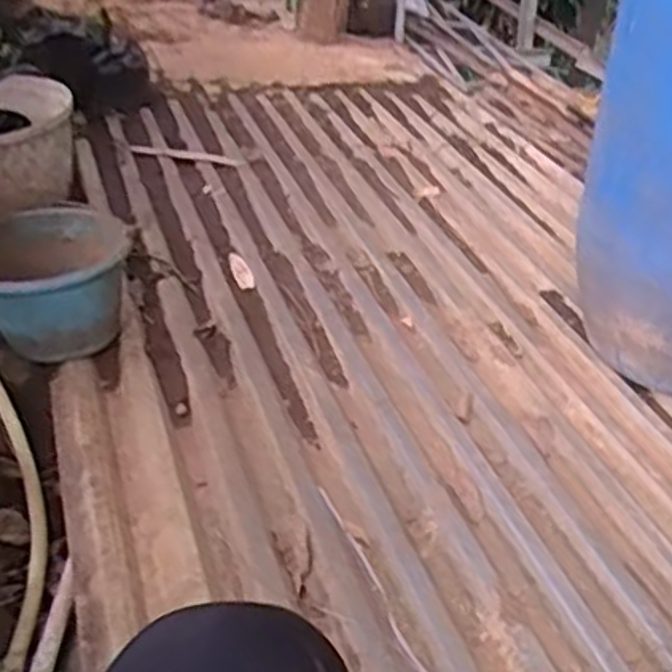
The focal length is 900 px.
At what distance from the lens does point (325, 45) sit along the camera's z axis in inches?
111.38

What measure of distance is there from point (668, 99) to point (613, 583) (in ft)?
2.27

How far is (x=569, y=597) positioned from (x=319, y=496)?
34.9cm

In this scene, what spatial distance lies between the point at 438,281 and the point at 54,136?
68.5 centimetres

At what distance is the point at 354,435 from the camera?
1297 mm

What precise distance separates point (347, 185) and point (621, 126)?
79.3 cm

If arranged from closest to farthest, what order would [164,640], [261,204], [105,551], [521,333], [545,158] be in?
1. [164,640]
2. [105,551]
3. [521,333]
4. [261,204]
5. [545,158]

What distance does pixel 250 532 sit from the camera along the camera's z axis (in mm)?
1119

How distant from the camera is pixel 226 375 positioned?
140.7 centimetres

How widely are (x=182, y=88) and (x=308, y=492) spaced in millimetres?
1445

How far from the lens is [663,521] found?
1152 millimetres

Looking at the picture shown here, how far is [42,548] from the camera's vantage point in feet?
3.88

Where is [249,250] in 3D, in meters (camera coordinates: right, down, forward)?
(-0.152, -0.153, 1.724)

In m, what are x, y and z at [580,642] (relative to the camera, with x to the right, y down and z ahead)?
(0.274, 0.347, 0.971)

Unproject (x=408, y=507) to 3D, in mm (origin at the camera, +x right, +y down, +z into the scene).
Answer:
(95, 224, 1169)

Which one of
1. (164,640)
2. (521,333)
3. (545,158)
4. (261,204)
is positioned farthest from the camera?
(545,158)

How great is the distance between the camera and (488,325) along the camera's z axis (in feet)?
5.11

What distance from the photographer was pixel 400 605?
3.398ft

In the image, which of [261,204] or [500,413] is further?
[261,204]

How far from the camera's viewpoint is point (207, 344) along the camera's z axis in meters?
1.46

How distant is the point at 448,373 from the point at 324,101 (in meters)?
1.21

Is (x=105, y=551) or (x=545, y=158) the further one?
(x=545, y=158)
